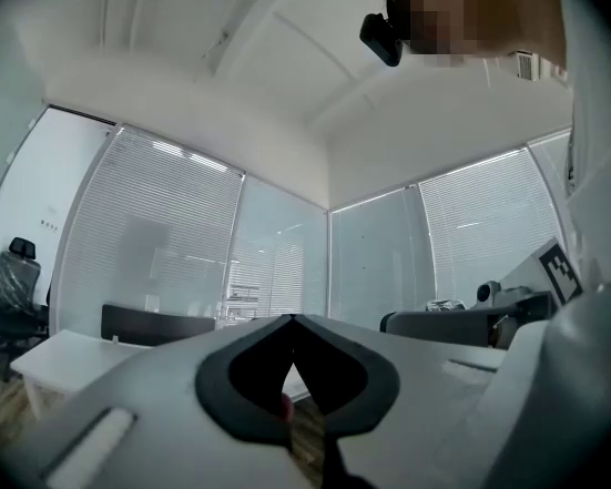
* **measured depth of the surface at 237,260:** 117.7 cm
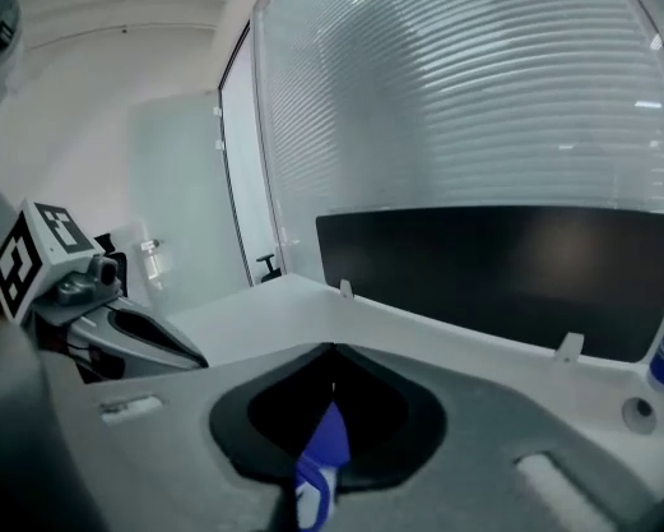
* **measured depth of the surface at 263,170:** 73.9 cm
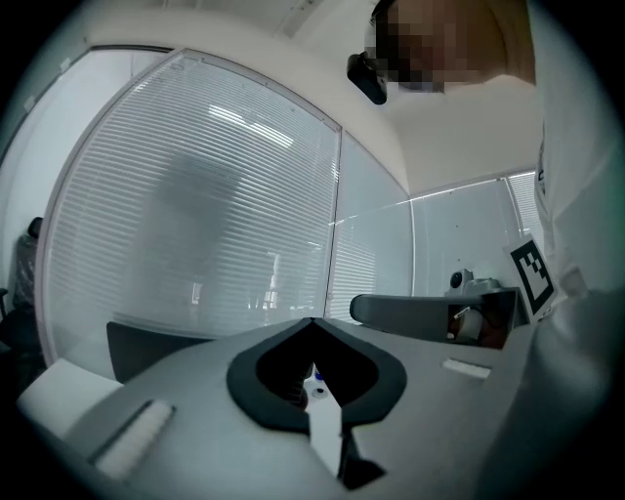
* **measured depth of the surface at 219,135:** 40.7 cm
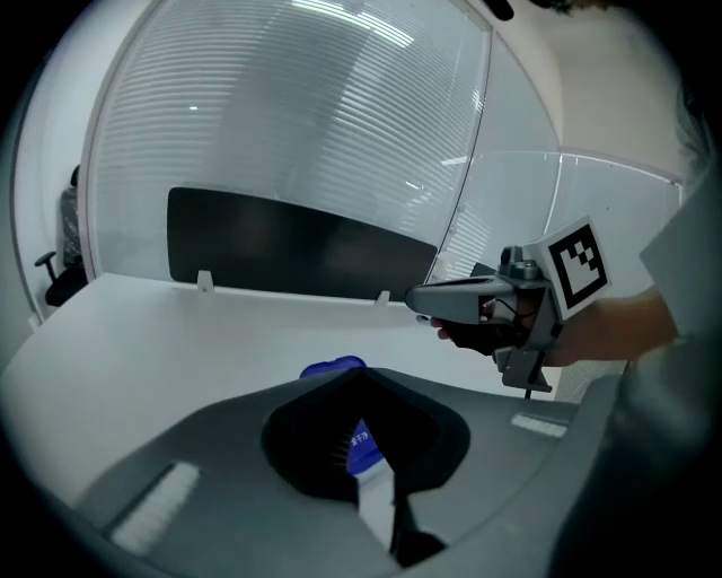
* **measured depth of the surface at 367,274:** 46.5 cm
